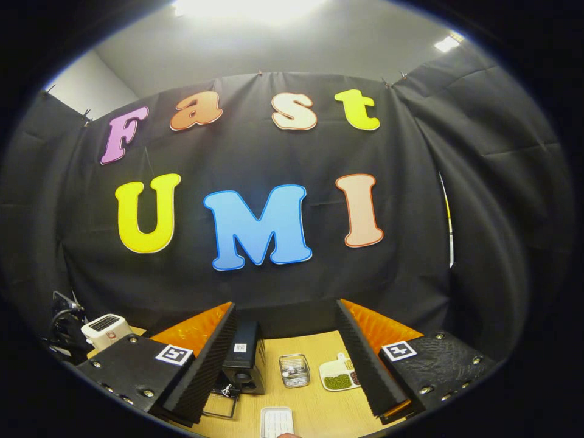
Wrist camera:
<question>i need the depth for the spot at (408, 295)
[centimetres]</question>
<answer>61 centimetres</answer>
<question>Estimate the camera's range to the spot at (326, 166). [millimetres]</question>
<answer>665 millimetres</answer>
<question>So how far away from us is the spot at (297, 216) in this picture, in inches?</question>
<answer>25 inches</answer>
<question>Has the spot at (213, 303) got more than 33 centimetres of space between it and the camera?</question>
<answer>yes</answer>
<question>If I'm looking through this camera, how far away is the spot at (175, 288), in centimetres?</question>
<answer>55 centimetres</answer>
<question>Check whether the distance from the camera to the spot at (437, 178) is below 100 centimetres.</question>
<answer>yes</answer>
